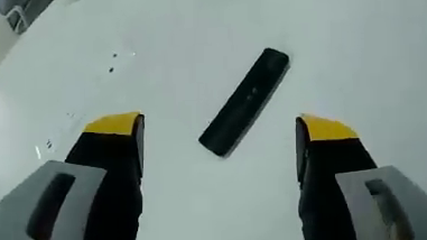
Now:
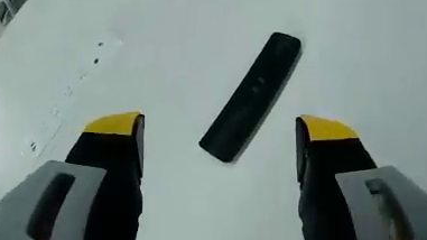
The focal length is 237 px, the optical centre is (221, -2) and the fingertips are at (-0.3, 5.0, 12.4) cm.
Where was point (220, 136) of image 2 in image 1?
[219, 132]
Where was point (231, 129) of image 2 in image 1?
[229, 126]
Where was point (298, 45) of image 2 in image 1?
[286, 60]
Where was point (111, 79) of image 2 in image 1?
[123, 86]
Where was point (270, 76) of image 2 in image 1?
[262, 86]
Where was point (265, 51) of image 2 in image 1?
[257, 64]
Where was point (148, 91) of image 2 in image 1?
[155, 98]
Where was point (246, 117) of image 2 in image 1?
[242, 115]
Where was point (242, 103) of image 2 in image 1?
[239, 103]
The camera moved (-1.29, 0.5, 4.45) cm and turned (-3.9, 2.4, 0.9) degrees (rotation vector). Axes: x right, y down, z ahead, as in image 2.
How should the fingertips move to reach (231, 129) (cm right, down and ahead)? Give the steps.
Same point in image 1: (229, 126)
Lens distortion: too large to triangulate
Depth ~ 20.7 cm
Right of the camera ~ 1.0 cm
Down from the camera ~ 12.9 cm
Offset = (right, down, depth) - fingertips = (1.0, 12.9, 20.7) - (-0.3, 5.0, 12.4) = (1.3, 7.9, 8.3) cm
Between the fingers? no
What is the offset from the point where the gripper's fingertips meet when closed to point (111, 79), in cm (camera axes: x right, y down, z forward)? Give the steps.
Same point in image 1: (123, 86)
Lens distortion: too large to triangulate
Depth ~ 30.5 cm
Right of the camera ~ -16.1 cm
Down from the camera ~ 11.8 cm
Offset = (right, down, depth) - fingertips = (-16.1, 11.8, 30.5) - (-0.3, 5.0, 12.4) = (-15.8, 6.8, 18.1) cm
Between the fingers? no
